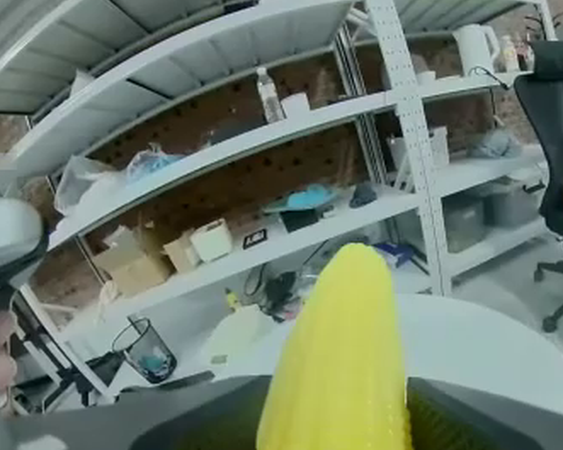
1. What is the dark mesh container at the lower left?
It looks like a mesh wastebasket or holder with something inside.
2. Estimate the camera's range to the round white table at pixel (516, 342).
19.3 cm
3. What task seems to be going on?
Possibly gripping or moving a yellow object
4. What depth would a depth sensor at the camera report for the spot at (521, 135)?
139.9 cm
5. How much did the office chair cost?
Can't tell from the photo
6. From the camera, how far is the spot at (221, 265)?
103.6 cm
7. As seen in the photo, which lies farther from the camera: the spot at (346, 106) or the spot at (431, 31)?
the spot at (431, 31)
